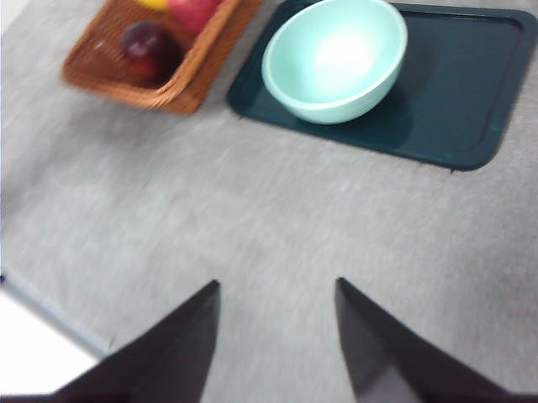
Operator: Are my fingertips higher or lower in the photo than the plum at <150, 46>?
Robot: lower
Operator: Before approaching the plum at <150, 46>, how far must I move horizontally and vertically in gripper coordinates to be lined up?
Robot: left: 0.138 metres / up: 0.079 metres
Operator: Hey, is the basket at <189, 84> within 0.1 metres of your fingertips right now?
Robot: no
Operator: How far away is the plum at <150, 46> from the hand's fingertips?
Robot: 0.383 metres
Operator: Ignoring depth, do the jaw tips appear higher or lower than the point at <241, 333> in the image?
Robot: higher
